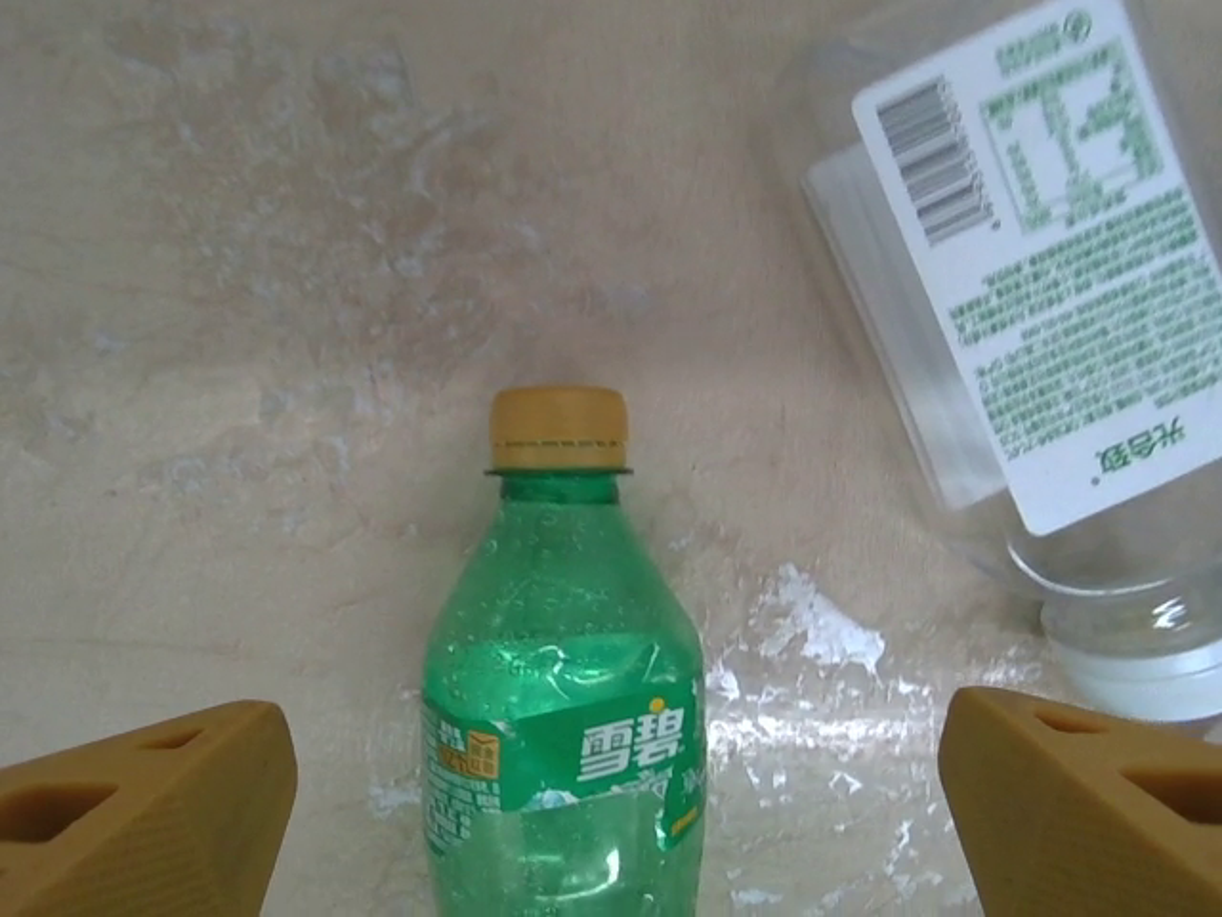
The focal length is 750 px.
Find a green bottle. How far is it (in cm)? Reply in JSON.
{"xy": [564, 726], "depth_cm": 13.7}
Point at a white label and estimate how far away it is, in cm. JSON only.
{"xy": [1032, 268], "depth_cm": 13.9}
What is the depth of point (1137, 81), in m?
0.135
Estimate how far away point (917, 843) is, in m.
0.197
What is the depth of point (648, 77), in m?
0.176
